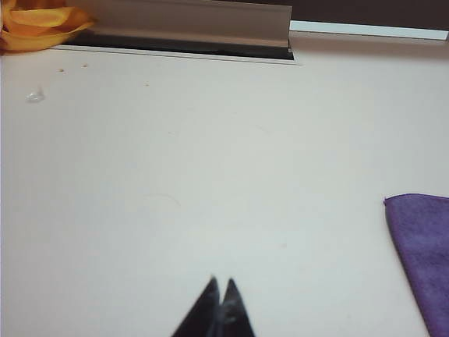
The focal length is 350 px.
### Left or right of the gripper: the cloth @ (446, 237)? Answer in JSON.
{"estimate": "right"}

### What is the distance between the camera and the cloth @ (446, 237) (inches)? Answer in JSON.
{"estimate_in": 10.8}

